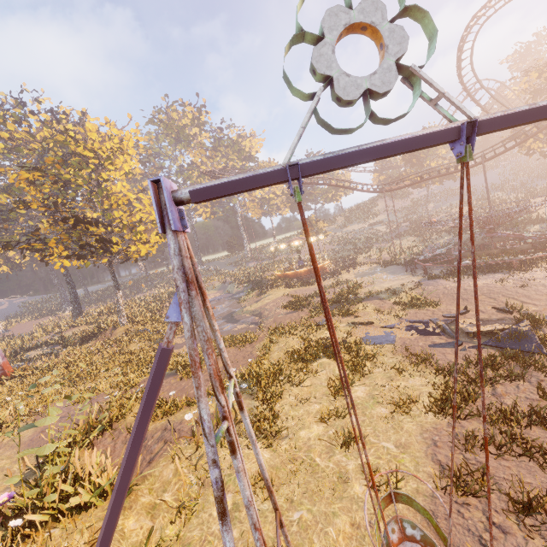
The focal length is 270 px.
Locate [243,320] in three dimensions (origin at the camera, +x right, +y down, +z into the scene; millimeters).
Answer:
(-2662, 4088, 24000)

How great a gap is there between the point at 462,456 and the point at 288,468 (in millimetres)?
3992

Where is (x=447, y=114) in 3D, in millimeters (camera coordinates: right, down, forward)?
(1440, -1312, 2264)

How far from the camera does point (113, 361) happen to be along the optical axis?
18422 millimetres

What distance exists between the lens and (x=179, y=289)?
6.74 feet

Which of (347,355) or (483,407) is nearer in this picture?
(483,407)

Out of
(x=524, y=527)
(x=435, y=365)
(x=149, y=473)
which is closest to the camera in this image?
(x=524, y=527)

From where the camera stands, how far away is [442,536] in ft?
13.4

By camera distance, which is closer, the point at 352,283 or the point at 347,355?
the point at 347,355

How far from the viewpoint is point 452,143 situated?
2275 mm

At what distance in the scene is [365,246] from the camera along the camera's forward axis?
4712 centimetres

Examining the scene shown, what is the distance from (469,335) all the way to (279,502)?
31.3ft

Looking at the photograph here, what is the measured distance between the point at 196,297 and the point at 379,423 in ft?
25.1

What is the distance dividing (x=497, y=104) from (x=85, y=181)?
3767 inches

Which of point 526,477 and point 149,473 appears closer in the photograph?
point 526,477

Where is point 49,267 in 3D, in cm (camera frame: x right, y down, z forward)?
(-4694, -116, 5722)

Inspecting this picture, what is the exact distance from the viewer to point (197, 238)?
73.5 metres

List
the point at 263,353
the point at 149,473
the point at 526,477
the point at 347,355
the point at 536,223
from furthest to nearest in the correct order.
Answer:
1. the point at 536,223
2. the point at 263,353
3. the point at 347,355
4. the point at 149,473
5. the point at 526,477

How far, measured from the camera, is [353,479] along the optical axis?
6191 millimetres

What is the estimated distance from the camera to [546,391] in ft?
24.3

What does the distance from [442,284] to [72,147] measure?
29.8 metres

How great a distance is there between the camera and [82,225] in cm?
2208

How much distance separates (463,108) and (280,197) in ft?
250
